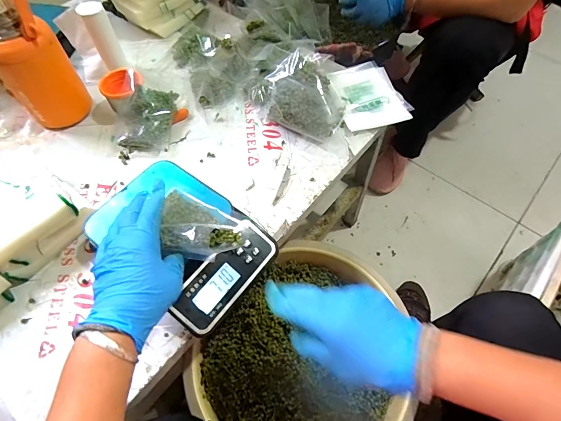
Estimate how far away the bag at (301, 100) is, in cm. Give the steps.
Opposite edges: (252, 84), (342, 120)
Actual size ≈ 16.4 cm
Size in pixels = √((342 − 252)² + (120 − 84)²) = 97 px
Focal length ≈ 350 px
Distance from the camera = focal length × actual size / size in pixels = 350 × 16.4 / 97 = 59.2 cm
